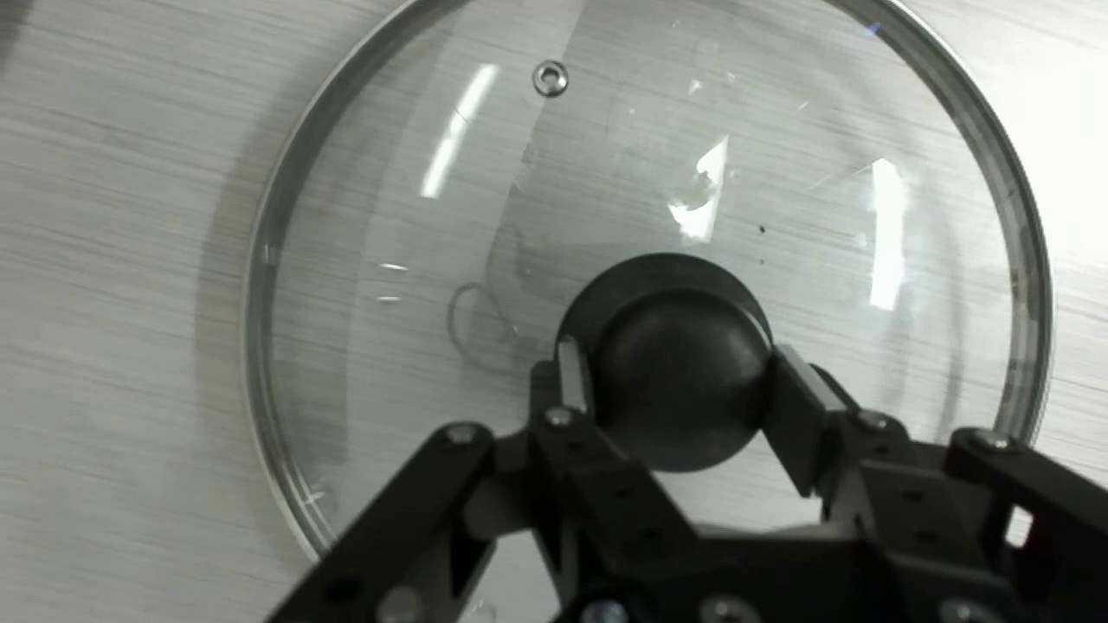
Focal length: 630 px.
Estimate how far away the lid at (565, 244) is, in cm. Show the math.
True span ≈ 26.5 cm
Endpoints: (244, 295), (1021, 172)
Span in the image = √((1021 - 244)² + (295 - 172)²) = 787 px
Distance = focal length · true span / span in the image = 630 · 26.5 / 787 = 21.2 cm
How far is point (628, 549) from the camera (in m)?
0.086
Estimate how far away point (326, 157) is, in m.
0.214
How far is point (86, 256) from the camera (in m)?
0.218
